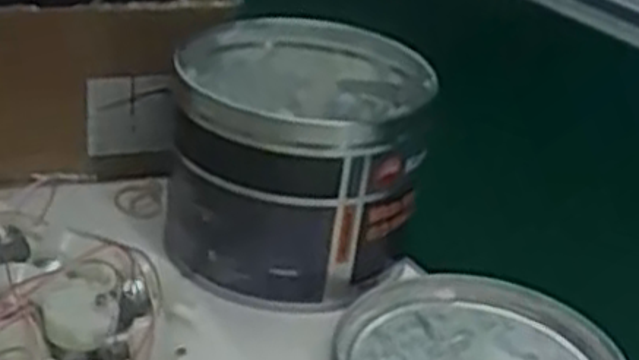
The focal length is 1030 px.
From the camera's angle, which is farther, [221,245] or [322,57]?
[322,57]

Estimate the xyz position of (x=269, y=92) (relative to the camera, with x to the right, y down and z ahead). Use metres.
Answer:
(-0.028, -0.049, 0.584)

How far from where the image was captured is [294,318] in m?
0.49

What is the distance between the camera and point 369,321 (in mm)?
493

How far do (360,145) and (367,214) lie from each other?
0.131ft

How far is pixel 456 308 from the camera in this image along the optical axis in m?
0.51

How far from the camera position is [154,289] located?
464 mm

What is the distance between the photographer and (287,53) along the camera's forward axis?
1.861 feet

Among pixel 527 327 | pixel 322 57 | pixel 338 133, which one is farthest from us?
pixel 322 57

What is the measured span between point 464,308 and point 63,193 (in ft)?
0.74

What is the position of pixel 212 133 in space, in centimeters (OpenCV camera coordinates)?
(-5.0, -2.2, 47.9)

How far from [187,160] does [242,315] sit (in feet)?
0.26

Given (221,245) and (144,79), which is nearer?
(221,245)

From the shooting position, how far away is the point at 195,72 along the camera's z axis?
0.54 metres

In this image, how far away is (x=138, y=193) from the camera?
58.2cm

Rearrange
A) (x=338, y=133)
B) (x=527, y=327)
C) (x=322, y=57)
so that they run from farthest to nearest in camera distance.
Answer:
(x=322, y=57) > (x=527, y=327) > (x=338, y=133)

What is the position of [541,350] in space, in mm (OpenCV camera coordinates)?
(105, 81, 493)

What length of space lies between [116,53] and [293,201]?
184 millimetres

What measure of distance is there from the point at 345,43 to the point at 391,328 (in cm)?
15.3

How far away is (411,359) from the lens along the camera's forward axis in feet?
1.57

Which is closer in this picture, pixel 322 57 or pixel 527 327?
pixel 527 327

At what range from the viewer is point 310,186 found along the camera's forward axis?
47.0 centimetres

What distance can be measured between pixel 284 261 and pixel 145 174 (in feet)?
0.45
